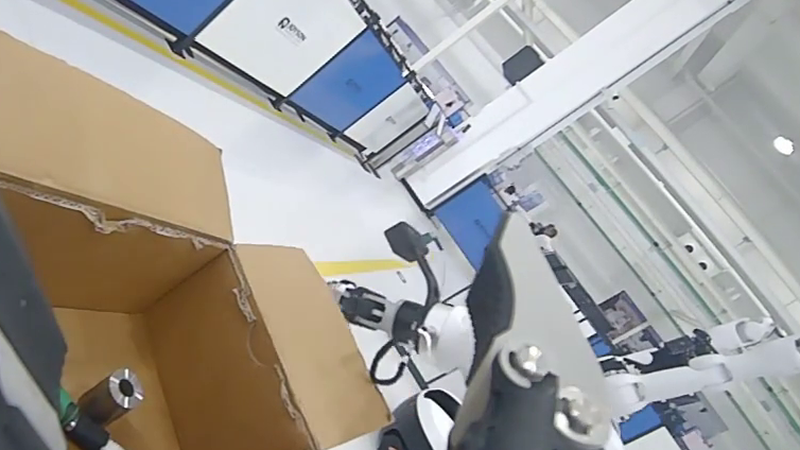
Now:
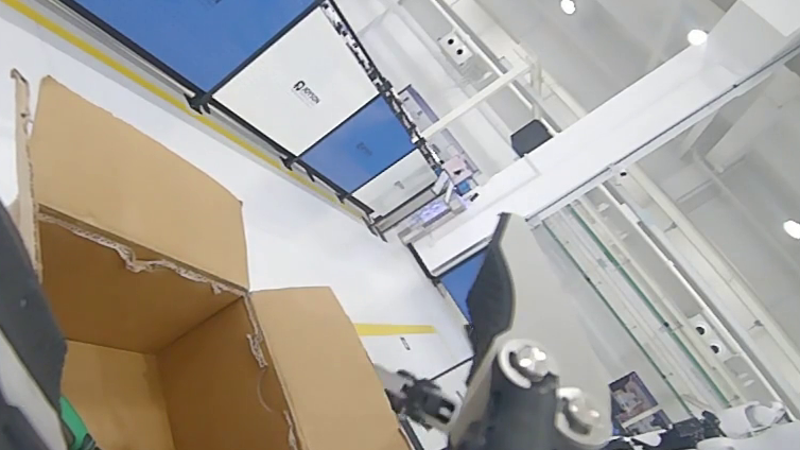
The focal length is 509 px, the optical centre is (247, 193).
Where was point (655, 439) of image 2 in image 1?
[646, 358]
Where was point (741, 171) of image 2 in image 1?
[732, 89]
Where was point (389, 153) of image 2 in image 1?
[380, 88]
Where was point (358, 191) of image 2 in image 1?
[349, 129]
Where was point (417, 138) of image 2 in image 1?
[407, 71]
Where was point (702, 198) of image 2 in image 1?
[693, 118]
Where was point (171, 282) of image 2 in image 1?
[147, 241]
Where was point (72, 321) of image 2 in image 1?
[49, 287]
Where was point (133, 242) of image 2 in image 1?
[100, 202]
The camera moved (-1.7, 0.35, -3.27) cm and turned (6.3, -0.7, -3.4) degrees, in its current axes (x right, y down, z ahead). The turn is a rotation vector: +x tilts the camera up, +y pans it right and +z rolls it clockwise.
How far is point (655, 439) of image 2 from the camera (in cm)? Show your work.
Same point in image 1: (646, 358)
Lens distortion: too large to triangulate
Depth ~ 183.3 cm
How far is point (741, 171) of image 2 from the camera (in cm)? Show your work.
Same point in image 1: (732, 89)
Lens distortion: too large to triangulate
Depth ~ 574.1 cm
